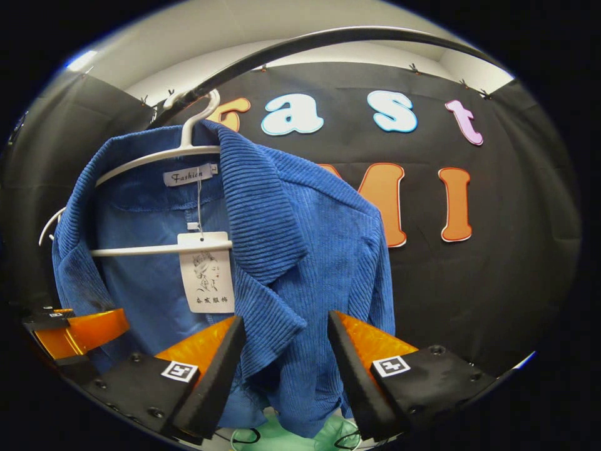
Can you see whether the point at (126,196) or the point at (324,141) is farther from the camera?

the point at (324,141)

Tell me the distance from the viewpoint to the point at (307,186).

196 millimetres

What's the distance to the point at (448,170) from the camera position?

633 millimetres

